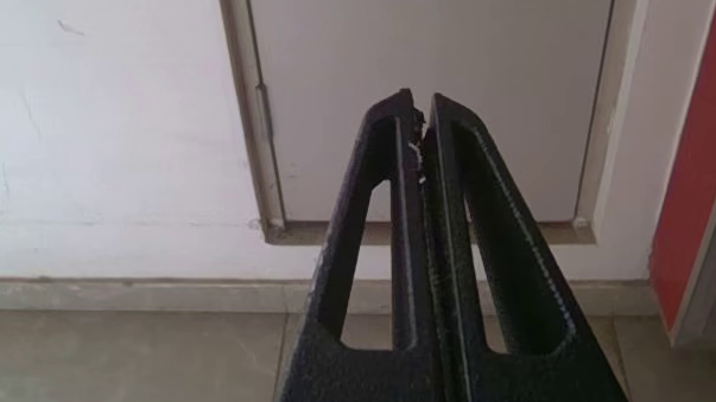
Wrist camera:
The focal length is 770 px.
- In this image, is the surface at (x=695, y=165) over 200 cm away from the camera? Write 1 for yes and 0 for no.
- 0
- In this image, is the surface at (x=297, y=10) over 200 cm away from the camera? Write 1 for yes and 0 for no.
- 0
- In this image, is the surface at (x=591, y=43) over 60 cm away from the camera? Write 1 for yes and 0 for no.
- 1
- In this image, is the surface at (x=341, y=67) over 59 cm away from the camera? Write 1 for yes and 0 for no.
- 1
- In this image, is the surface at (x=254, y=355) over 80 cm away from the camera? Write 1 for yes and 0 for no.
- 1
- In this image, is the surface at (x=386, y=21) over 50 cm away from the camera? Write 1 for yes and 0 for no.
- 1
